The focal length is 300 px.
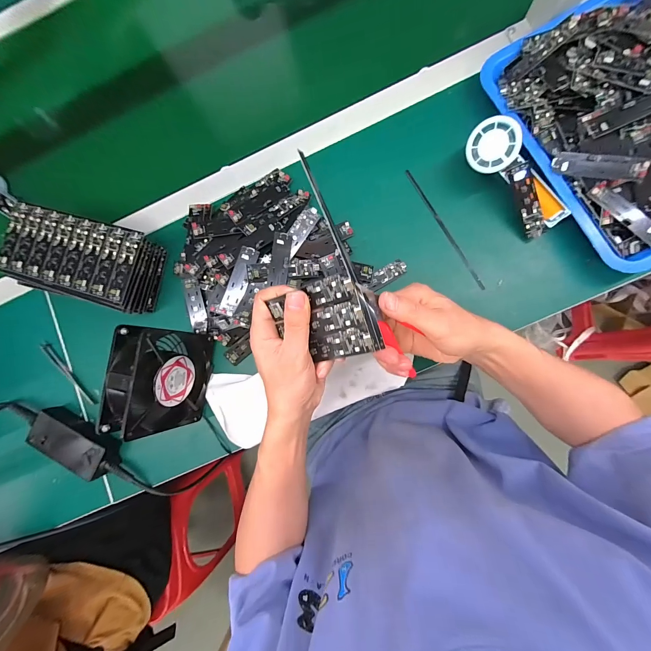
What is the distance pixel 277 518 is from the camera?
1.042 feet

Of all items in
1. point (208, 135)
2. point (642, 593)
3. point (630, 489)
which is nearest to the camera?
point (642, 593)

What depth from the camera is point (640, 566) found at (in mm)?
191

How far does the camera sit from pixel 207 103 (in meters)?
0.685

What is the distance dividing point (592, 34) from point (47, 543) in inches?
48.33

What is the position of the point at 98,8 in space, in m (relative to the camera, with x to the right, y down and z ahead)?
(-0.526, -0.736, 0.703)

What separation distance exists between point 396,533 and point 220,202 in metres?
0.461

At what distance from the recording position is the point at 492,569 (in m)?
0.209

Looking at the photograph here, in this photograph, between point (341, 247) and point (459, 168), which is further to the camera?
point (459, 168)

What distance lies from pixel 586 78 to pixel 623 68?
3.2 cm

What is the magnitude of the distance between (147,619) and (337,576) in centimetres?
64.2

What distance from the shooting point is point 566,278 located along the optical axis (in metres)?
0.384

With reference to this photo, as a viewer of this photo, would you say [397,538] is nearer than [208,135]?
Yes

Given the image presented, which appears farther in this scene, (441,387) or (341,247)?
(441,387)

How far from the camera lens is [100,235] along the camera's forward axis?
40.1 centimetres

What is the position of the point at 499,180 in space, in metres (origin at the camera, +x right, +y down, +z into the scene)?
(0.215, -0.180, 0.366)

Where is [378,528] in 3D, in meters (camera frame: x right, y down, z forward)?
(0.054, 0.206, 0.306)

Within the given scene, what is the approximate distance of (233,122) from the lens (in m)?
0.728

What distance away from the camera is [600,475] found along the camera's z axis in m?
0.277

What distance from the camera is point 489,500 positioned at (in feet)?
0.933

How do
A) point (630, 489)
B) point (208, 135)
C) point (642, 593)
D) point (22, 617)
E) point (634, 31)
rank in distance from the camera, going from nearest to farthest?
point (642, 593) → point (630, 489) → point (634, 31) → point (22, 617) → point (208, 135)

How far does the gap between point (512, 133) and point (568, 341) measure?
3.145ft

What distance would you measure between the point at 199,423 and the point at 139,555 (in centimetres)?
54.8
